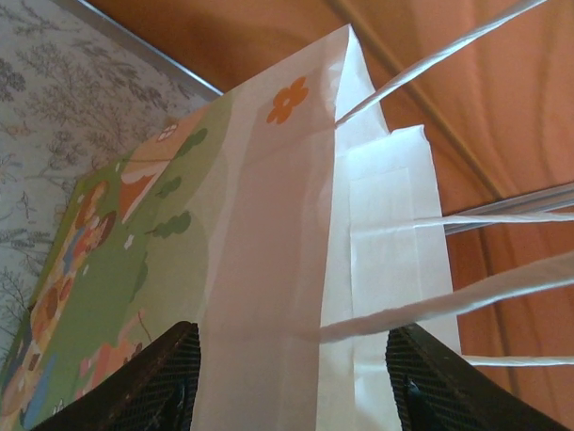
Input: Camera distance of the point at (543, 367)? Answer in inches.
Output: 26 in
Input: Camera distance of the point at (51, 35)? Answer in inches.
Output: 13 in
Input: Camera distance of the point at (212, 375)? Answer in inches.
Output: 5 in
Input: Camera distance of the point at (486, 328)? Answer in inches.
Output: 30 in
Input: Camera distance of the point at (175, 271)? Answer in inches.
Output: 6 in
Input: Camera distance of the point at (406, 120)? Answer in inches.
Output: 23 in
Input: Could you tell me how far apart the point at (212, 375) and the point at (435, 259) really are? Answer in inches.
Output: 5 in
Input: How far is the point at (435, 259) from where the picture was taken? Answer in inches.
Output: 8 in
